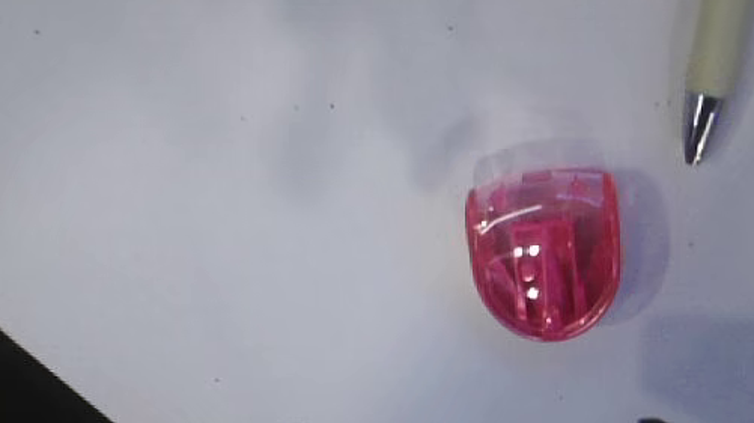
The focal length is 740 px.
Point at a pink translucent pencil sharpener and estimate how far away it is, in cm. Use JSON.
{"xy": [541, 226], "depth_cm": 17.5}
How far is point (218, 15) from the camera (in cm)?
18.9
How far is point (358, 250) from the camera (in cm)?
20.4
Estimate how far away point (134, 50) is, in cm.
19.5
